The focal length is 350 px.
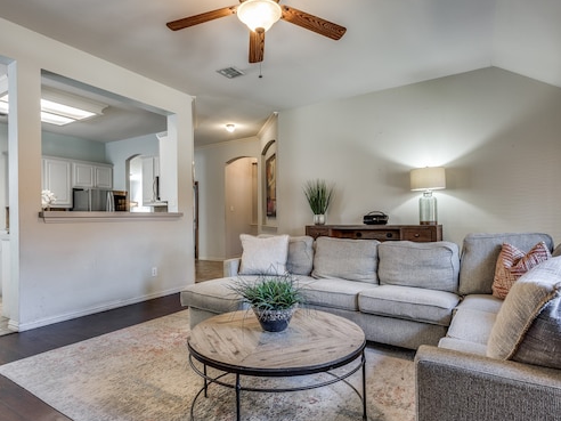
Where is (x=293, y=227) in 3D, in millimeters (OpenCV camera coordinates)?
(210, 283, 5644)

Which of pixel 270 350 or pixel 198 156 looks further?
pixel 198 156

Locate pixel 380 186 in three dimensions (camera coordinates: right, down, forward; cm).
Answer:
(139, -33, 490)

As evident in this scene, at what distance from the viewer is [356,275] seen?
306 cm

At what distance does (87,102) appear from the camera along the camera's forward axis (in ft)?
16.0

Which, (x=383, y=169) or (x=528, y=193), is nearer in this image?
(x=528, y=193)

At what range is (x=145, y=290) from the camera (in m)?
4.25

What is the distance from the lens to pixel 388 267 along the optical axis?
295cm

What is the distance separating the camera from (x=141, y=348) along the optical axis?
2.65 meters

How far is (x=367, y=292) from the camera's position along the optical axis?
262 centimetres

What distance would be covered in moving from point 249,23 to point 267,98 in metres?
2.74

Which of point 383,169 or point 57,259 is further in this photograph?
point 383,169

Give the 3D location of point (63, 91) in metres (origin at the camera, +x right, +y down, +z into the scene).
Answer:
(-2.85, -1.55, 4.54)

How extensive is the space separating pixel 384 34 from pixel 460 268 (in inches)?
88.6

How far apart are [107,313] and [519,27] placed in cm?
481

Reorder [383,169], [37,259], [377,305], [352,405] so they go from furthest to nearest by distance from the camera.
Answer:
1. [383,169]
2. [37,259]
3. [377,305]
4. [352,405]

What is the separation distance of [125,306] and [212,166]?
4684mm

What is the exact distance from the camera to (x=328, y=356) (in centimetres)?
145

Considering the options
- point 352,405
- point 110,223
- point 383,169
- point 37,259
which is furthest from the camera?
point 383,169

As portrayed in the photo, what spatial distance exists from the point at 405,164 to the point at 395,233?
0.99m

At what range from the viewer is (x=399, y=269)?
9.44 ft

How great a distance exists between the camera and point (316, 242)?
3.51m

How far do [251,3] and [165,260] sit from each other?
3.24 m
